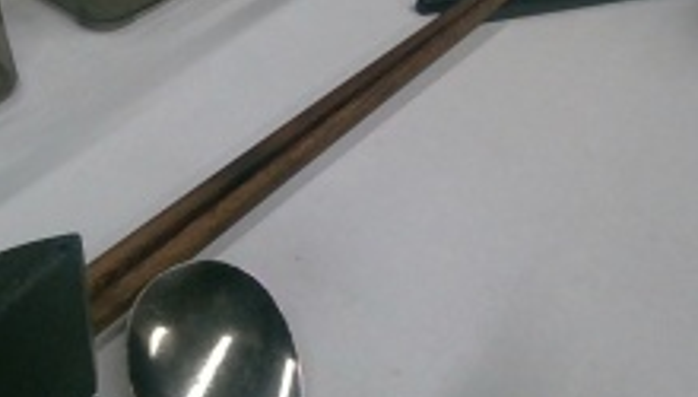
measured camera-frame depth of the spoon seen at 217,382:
14.0 cm.
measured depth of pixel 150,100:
21.0 cm.
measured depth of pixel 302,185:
19.5 cm.
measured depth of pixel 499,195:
20.4 cm.
